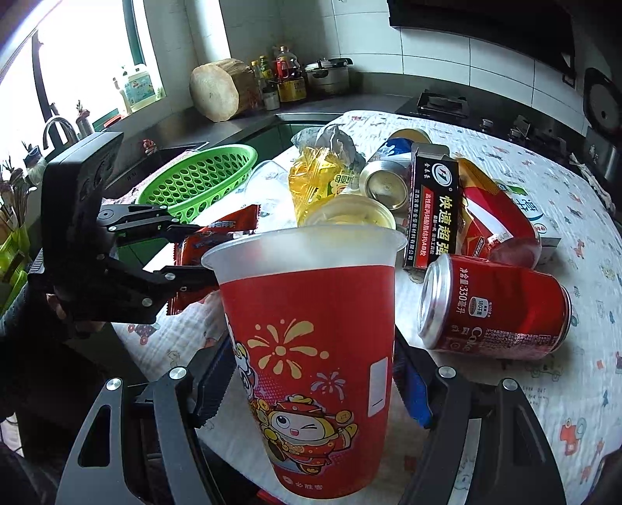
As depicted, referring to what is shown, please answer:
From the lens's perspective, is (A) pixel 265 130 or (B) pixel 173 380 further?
(A) pixel 265 130

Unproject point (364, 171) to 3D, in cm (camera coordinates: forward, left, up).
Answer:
(23.9, -5.8, 10.0)

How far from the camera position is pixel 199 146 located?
25.31 inches

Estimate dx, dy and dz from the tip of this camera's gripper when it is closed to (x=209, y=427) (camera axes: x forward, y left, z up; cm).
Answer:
(0.3, 7.4, -8.1)

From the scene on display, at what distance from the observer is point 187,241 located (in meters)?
0.185

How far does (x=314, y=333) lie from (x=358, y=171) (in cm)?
26.3

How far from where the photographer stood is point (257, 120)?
748 mm

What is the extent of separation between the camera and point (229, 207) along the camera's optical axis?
315 millimetres

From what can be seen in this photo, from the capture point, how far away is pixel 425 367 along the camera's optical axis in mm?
79

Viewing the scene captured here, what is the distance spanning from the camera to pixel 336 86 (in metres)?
0.882

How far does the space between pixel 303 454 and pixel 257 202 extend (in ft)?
0.970

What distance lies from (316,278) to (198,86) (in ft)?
3.951

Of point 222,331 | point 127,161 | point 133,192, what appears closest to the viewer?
point 222,331

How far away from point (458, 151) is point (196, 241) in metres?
0.471

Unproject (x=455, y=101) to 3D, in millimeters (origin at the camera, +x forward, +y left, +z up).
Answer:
(597, -526, 591)

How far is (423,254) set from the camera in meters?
0.184

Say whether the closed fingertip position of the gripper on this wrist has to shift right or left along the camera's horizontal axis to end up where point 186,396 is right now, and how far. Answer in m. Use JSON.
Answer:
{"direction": "left", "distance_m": 0.045}

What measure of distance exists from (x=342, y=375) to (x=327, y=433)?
0.079ft

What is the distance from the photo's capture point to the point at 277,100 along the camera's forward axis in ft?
2.751

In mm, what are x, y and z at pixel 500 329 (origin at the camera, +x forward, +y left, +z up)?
(100, -108, -37)

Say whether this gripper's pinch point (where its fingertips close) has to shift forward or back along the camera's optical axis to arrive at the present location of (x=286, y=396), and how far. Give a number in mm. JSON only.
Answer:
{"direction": "back", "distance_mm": 59}

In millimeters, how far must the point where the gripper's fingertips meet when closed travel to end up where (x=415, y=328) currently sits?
87

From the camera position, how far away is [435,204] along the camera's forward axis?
0.184m

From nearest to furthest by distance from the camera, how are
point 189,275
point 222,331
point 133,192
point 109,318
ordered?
point 109,318
point 189,275
point 222,331
point 133,192

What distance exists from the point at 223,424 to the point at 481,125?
37.31 inches

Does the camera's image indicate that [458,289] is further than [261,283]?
Yes

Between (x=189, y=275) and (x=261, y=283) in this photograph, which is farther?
(x=189, y=275)
